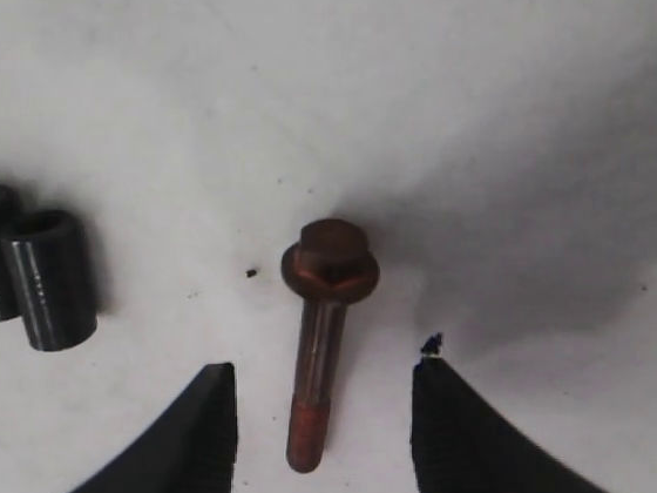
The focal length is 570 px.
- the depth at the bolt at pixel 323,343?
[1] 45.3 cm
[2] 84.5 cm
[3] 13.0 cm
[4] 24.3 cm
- [3] 13.0 cm
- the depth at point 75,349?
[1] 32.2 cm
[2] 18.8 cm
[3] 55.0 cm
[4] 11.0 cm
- [2] 18.8 cm
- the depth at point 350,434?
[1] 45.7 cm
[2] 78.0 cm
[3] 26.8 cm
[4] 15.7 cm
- [4] 15.7 cm
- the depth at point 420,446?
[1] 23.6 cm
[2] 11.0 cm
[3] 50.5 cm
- [2] 11.0 cm
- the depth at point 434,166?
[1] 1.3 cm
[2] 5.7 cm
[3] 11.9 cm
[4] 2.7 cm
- [3] 11.9 cm
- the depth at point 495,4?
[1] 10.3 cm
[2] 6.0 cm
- [1] 10.3 cm
